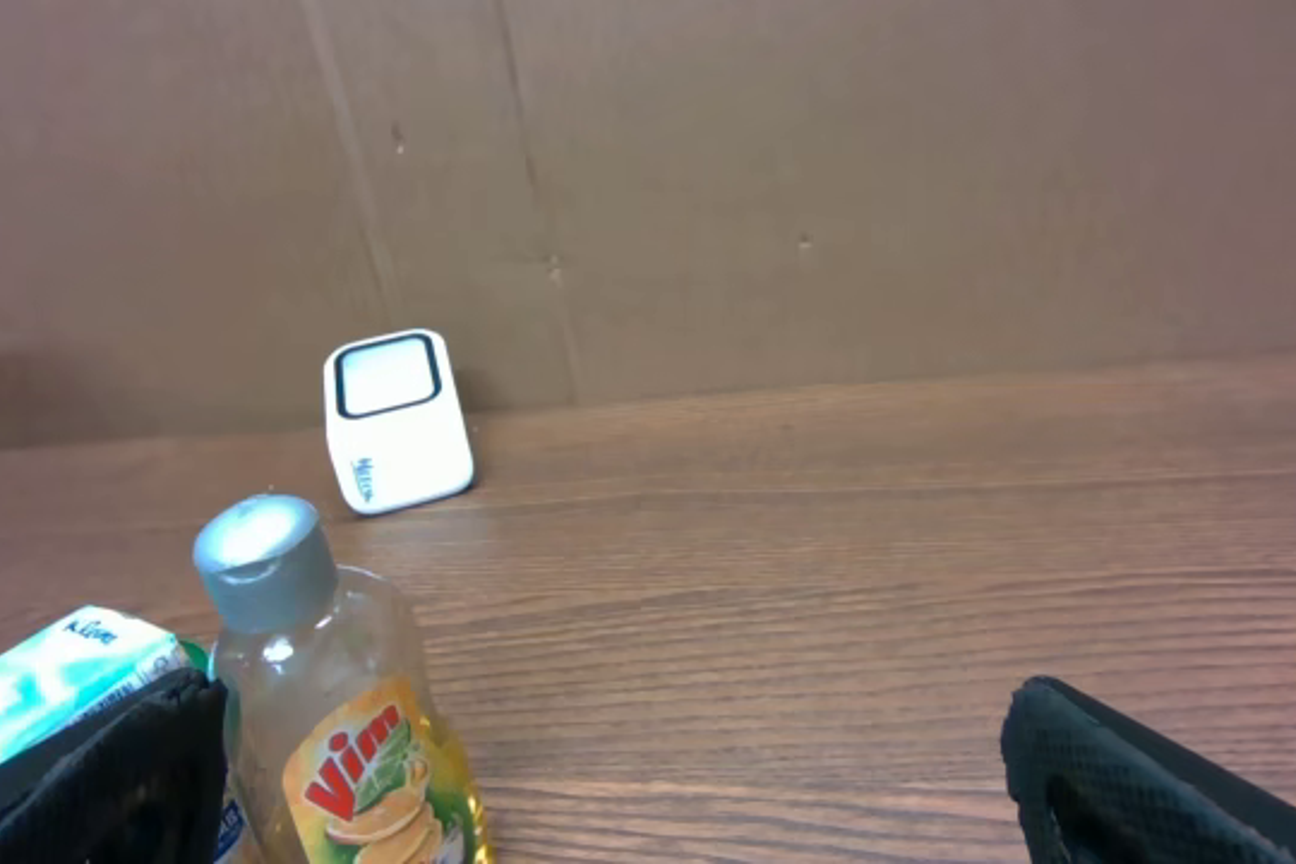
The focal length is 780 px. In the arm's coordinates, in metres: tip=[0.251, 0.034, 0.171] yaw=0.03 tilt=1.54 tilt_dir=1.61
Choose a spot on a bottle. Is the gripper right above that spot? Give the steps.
Bottle: at (349, 769)
Spot straight below the gripper: below the image
Offset right in the image: about -0.094 m
Offset up in the image: about 0.079 m
Image right, in the arm's axes = (cos(yaw), sin(yaw)) = (cos(0.03), sin(0.03)) = (1.000, 0.030)
Image up, in the arm's axes = (-sin(yaw), cos(yaw)) = (-0.030, 1.000)
Move = offset right * image right + offset up * image up = -0.094 * (1.000, 0.030) + 0.079 * (-0.030, 1.000) = (-0.096, 0.076) m
New position = tip + move = (0.251, 0.034) + (-0.096, 0.076) = (0.155, 0.110) m
Length of the move = sqrt((-0.096)^2 + 0.076^2) = 0.122 m
Lined up (within 0.02 m)? 0.122 >= 0.02, so no
